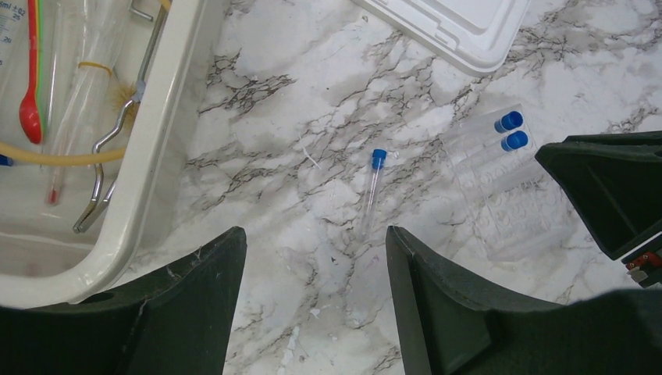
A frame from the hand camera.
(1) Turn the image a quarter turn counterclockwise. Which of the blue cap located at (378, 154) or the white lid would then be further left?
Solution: the white lid
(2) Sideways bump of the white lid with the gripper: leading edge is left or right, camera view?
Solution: right
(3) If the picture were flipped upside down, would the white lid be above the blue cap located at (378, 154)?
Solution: no
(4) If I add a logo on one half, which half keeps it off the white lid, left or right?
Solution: left
